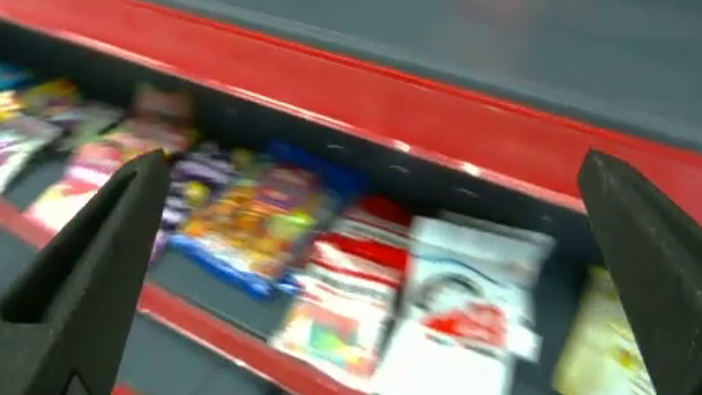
Measured from the camera, pixel (546, 56) is thirty centimetres away.
Pixel (218, 241) lies at roughly seventy centimetres from the camera.
In camera coordinates, pixel (371, 164) has a depth of seventy-nine centimetres.
The depth of pixel (551, 355) is sixty-two centimetres.
In terms of distance to the camera, between pixel (54, 218) and pixel (2, 379) the larger belongs to pixel (54, 218).
